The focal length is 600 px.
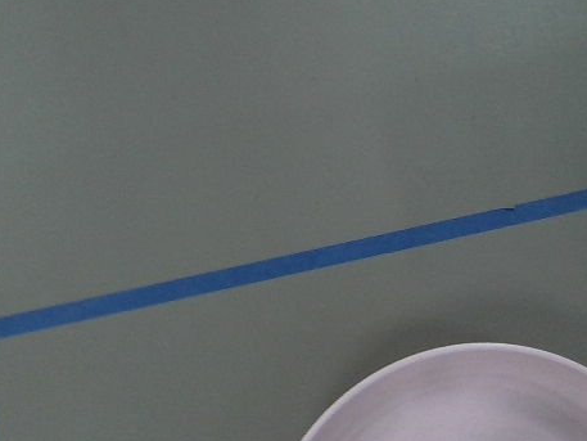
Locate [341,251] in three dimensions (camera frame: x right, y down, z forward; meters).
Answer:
(0.024, 0.016, 0.300)

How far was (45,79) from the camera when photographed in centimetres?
31.8

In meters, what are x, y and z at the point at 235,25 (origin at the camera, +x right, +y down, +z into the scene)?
(-0.031, -0.105, 0.323)

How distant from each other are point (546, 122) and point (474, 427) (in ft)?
0.53

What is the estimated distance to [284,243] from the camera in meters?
0.30

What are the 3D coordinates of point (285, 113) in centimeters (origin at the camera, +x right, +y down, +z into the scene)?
(-0.4, -5.6, 31.3)

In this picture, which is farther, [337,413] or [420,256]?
[420,256]

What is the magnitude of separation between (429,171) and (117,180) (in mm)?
160

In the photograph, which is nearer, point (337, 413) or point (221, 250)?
point (337, 413)

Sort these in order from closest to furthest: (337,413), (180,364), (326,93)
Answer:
(337,413) < (180,364) < (326,93)

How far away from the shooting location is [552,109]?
313mm

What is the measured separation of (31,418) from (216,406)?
0.284 feet

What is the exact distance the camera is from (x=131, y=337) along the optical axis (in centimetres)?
29.3

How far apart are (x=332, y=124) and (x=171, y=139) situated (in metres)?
0.08

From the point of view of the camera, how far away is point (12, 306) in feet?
0.97

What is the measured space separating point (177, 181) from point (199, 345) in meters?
0.08

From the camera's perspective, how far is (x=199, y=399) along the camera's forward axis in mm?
287

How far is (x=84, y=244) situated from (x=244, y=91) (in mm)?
113

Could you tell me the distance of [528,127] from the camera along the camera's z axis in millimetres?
311

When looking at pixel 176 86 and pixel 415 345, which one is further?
pixel 176 86

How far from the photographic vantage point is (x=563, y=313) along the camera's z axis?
293 mm

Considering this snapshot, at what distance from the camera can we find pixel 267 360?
290 mm

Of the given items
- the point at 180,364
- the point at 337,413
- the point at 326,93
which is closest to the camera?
the point at 337,413
